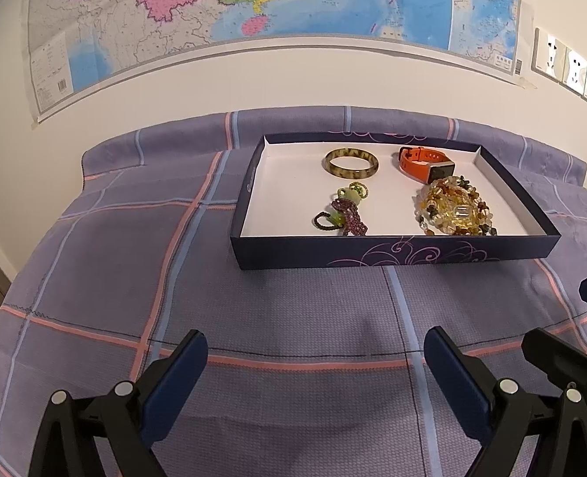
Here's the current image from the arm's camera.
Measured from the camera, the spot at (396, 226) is 22cm away.
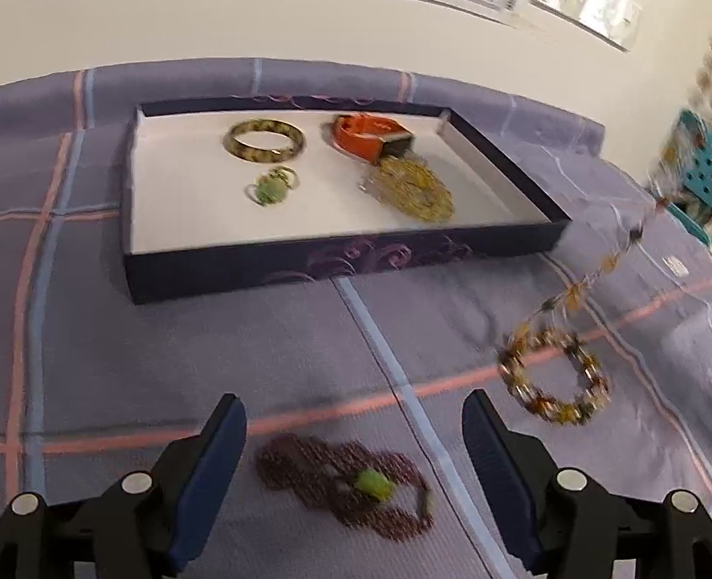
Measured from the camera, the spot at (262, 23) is 34cm away.
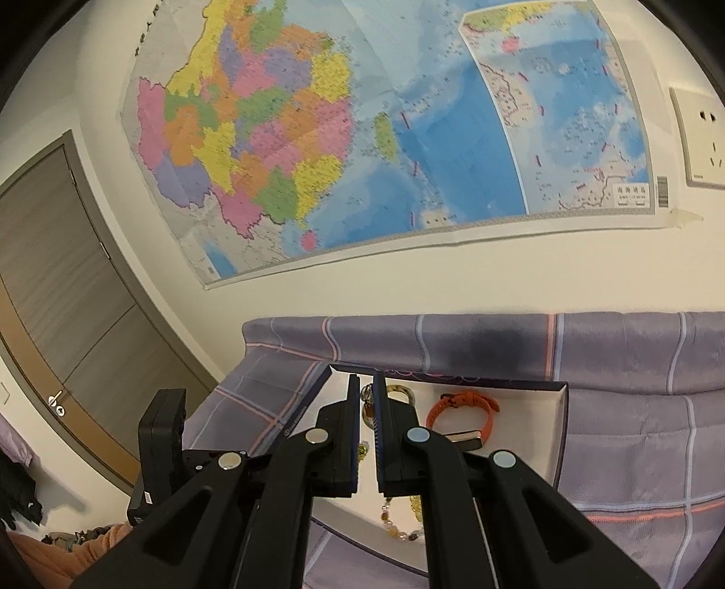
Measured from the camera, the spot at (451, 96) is 17cm away.
